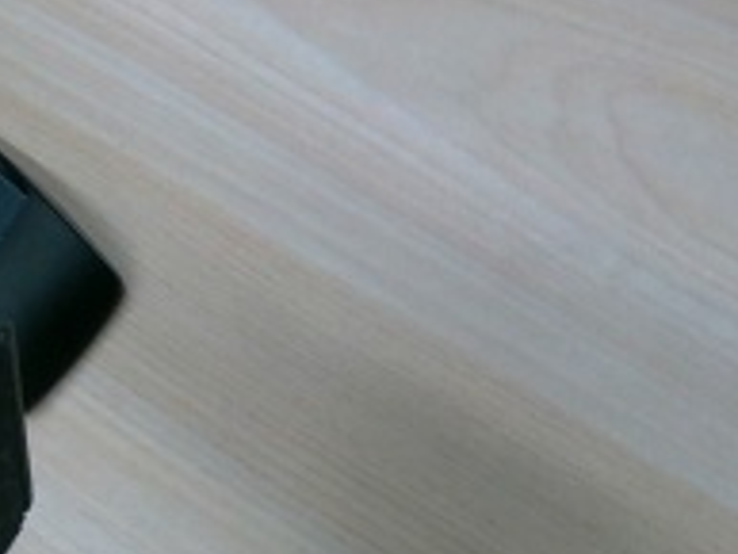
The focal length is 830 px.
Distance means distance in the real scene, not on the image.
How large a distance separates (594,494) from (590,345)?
0.03 m

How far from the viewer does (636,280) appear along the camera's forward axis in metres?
0.18

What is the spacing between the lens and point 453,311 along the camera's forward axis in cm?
18.1

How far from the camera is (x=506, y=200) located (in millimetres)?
187

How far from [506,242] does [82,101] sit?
10.7 cm

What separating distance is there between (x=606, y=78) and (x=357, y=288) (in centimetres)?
7.5

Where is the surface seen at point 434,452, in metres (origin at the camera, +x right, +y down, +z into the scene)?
(0.013, 0.037, 0.173)

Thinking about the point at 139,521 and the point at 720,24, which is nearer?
the point at 139,521

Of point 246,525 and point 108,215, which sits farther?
point 108,215

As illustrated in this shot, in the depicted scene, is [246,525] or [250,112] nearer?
[246,525]

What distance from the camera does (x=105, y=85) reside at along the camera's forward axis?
0.661ft

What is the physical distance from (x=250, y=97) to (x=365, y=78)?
0.03m

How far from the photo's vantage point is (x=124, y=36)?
0.673 ft

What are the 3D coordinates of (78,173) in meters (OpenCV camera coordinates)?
(-0.069, -0.024, 0.195)

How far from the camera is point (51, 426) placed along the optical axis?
0.18 m

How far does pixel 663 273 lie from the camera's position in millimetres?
181

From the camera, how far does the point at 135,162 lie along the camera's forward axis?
195mm

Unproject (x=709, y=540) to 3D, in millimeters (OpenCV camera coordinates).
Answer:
(67, 52, 165)

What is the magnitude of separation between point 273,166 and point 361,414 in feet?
0.20

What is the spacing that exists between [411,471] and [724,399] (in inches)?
2.60

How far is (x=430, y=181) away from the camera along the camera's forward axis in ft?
0.62
